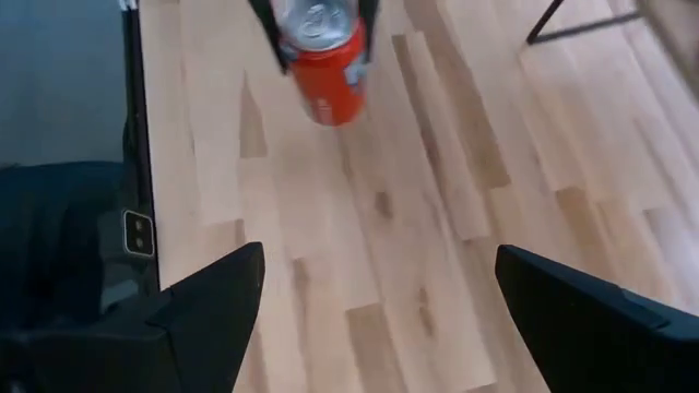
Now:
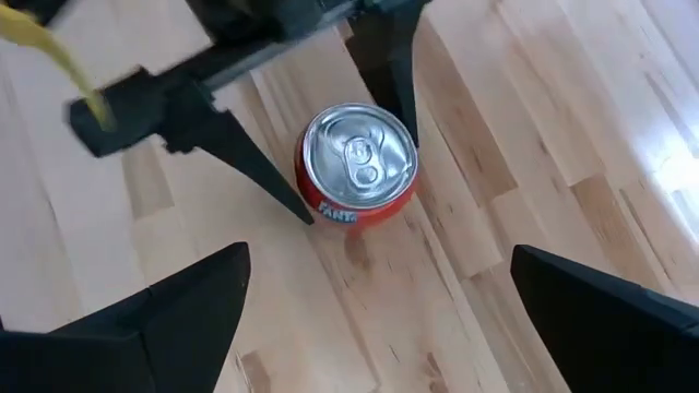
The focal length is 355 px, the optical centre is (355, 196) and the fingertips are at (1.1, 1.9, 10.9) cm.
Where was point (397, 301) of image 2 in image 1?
[405, 246]
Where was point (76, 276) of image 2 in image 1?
[200, 189]
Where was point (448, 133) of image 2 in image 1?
[463, 138]
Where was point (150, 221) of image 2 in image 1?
[250, 162]
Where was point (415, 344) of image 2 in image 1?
[413, 279]
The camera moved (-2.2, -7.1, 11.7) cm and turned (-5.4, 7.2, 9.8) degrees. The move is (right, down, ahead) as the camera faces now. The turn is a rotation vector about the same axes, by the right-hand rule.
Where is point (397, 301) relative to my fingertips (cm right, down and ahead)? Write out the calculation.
Match in image 1: (405, 246)
Lens distortion: small
With the camera's turn undone = (405, 246) rotated by (5.4, -7.2, -9.8) degrees = (365, 207)
Shift in y = 207 - 301 = -94 px
Pixels from centre = 207 - 196 = 11 px
Depth = (focal length × move down - pixels from centre × move ahead) / shift = (355 × (-7.1) - 11 × 11.7) / (-94) = (-2520.5 - 128.7) / (-94) = -2649.2 / (-94) = 28.2 cm
Right of the camera = (x - centre x) × depth / focal length = (397 - 355) × 28.2 / 355 = 3.3 cm
Down from the camera = (y - centre y) × depth / focal length = (301 - 196) × 28.2 / 355 = 8.3 cm
From the fingertips = (right, down, depth) - fingertips = (3.3, 8.3, 28.2) - (1.1, 1.9, 10.9) = (2.2, 6.4, 17.3) cm
Between the fingers? no
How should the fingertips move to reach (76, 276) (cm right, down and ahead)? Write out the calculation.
Match in image 1: (200, 189)
Lens distortion: small
With the camera's turn undone = (200, 189) rotated by (5.4, -7.2, -9.8) degrees = (141, 186)
Shift in y = 186 - 276 = -90 px
Pixels from centre = 186 - 196 = -10 px
Depth = (focal length × move down - pixels from centre × move ahead) / shift = (355 × (-7.1) - (-10) × 11.7) / (-90) = (-2520.5 - (-117)) / (-90) = -2403.5 / (-90) = 26.7 cm
Right of the camera ≈ -21.2 cm
Down from the camera ≈ 6.1 cm
From the fingertips = (right, down, depth) - fingertips = (-21.2, 6.1, 26.7) - (1.1, 1.9, 10.9) = (-22.3, 4.2, 15.8) cm
Between the fingers? no
